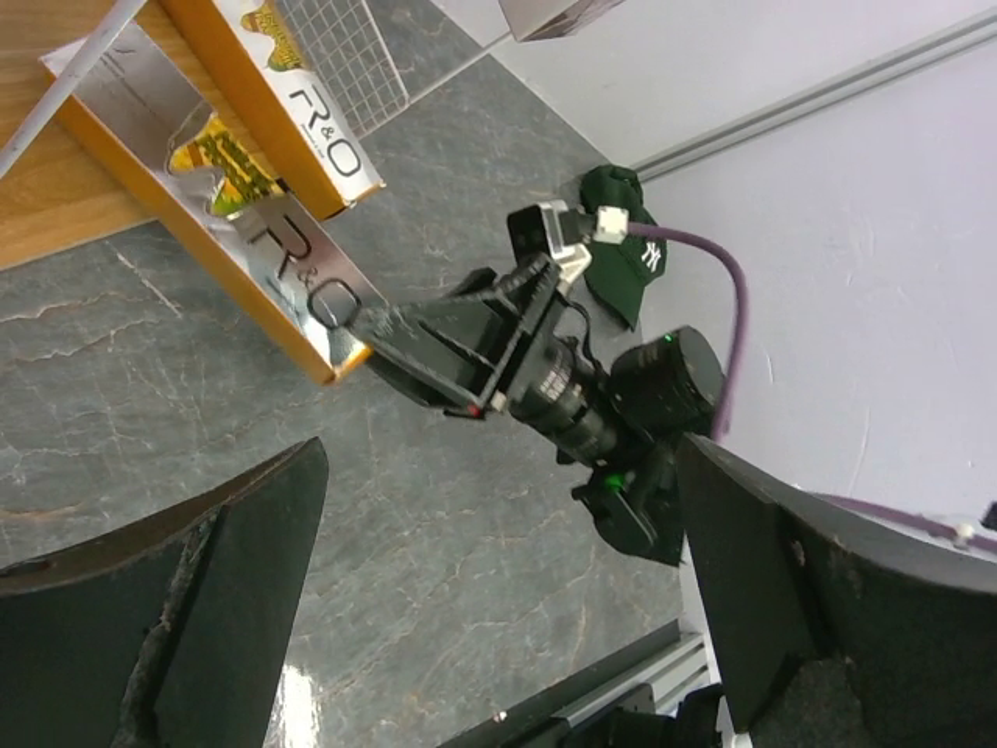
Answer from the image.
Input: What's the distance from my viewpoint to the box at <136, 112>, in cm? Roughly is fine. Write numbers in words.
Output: twenty-seven centimetres
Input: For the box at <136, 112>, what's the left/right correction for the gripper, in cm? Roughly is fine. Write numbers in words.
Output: left by sixteen centimetres
